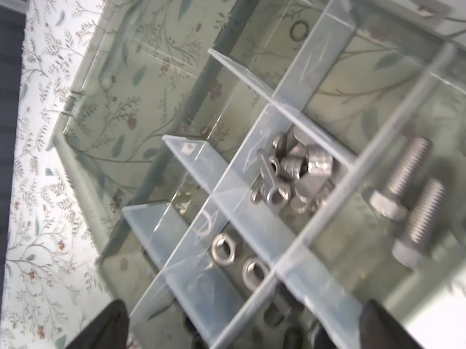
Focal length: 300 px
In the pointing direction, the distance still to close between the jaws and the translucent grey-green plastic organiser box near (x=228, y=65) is 14 cm.
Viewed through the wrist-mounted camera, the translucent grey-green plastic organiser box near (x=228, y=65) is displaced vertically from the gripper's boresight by 4 cm up.
